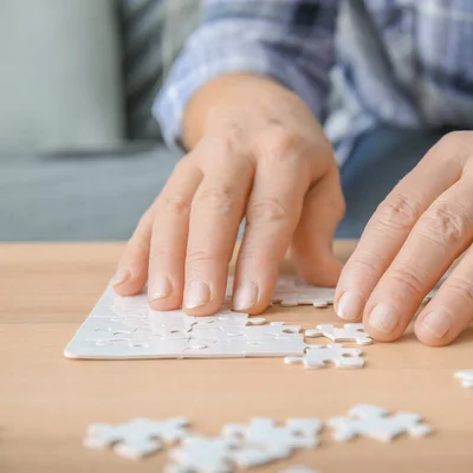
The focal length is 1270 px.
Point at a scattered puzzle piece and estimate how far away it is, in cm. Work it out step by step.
Pixel: (376, 425)
Edge pixels: (328, 423), (431, 428)
Apparent size = sqrt((431 - 328)^2 + (428 - 423)^2) = 103 px
Real size ≈ 3.7 cm
Depth = focal length * real size / apparent size = 1270 * 3.7 / 103 = 45.6 cm
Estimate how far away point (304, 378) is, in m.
0.498
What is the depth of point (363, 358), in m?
0.517
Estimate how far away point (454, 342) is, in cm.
53.8
